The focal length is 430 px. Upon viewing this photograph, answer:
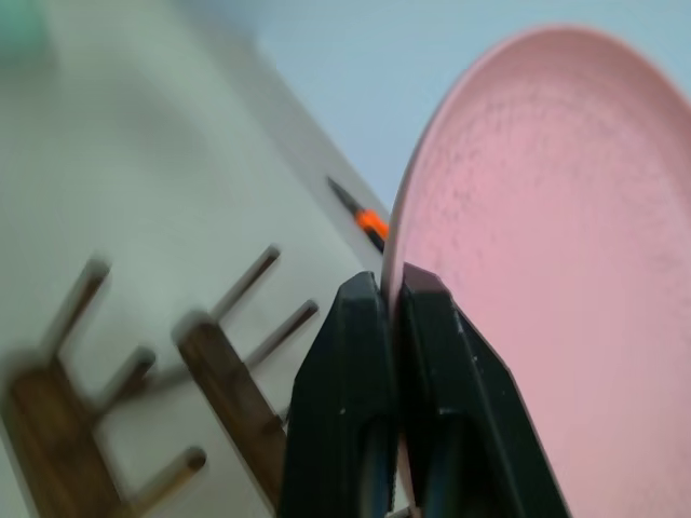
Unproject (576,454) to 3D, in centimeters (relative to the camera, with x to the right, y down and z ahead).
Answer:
(7.6, 6.3, 13.6)

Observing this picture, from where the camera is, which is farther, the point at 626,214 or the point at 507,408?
the point at 626,214

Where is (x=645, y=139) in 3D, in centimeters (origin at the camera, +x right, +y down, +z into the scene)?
(12.6, -4.9, 17.4)

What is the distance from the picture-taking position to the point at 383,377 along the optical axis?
0.064m

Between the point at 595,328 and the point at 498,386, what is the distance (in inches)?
4.38

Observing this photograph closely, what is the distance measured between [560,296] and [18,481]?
9.47 inches

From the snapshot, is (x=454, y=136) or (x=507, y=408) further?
(x=454, y=136)

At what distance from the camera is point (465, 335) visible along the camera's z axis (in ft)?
0.236

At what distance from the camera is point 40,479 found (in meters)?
0.182

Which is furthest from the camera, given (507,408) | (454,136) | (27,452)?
(27,452)

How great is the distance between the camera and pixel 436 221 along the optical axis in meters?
0.122

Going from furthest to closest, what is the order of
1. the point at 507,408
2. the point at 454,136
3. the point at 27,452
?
the point at 27,452 → the point at 454,136 → the point at 507,408

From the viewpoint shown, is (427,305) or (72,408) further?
(72,408)

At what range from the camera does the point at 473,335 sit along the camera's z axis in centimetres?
7.3

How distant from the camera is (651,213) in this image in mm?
178

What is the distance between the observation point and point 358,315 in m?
0.073

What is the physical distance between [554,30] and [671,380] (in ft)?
0.458

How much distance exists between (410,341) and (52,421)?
0.655ft

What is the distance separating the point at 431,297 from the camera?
7.8 centimetres

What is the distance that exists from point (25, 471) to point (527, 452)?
0.218 m

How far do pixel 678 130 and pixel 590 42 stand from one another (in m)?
0.065

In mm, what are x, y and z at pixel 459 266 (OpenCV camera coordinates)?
(35, 2, 126)

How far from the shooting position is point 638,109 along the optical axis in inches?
6.64
